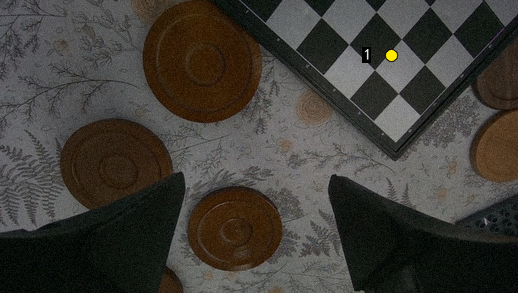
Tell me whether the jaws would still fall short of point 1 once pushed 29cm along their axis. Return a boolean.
false

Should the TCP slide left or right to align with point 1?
right

